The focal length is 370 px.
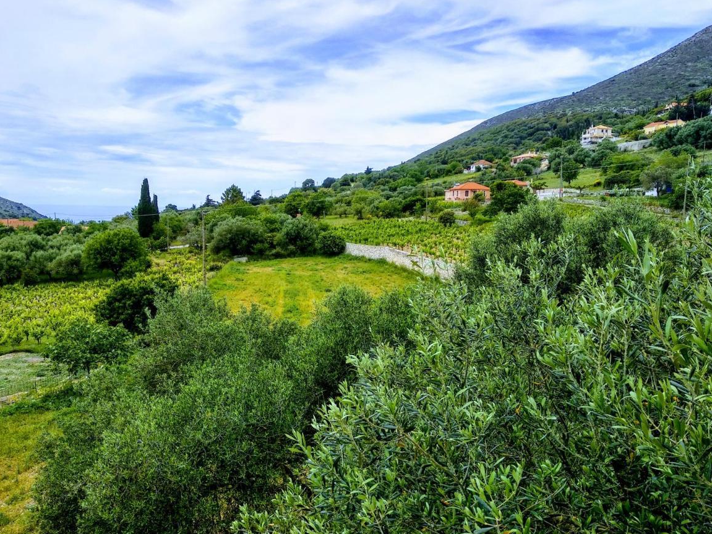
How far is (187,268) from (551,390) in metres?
51.4

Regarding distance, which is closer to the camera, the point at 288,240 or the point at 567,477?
the point at 567,477

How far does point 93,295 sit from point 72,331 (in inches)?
1068

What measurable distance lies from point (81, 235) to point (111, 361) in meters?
62.3

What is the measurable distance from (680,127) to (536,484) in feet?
307

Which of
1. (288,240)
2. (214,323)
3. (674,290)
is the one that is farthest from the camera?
(288,240)

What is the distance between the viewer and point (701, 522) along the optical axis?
2.65 metres

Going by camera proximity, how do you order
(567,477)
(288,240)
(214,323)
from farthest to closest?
(288,240) → (214,323) → (567,477)

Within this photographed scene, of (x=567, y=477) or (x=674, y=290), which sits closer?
(x=567, y=477)

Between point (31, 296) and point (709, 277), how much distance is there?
58.6 metres

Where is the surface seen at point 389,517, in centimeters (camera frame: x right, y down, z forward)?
(31, 234, 347)

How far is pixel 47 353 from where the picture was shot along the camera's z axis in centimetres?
2021

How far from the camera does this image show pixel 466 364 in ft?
13.7

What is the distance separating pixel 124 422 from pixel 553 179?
244ft

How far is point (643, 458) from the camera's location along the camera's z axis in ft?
8.16

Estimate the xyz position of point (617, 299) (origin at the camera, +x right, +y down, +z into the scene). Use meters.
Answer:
(2.79, 0.35, 4.01)

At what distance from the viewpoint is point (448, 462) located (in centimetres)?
327

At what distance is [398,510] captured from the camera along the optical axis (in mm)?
3422

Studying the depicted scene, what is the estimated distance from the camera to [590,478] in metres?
3.19

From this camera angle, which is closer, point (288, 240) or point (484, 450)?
point (484, 450)

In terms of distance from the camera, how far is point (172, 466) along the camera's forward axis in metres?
7.50

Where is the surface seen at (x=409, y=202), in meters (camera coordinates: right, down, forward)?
(9.59, -11.60, 67.26)

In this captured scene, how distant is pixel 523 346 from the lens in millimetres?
4767
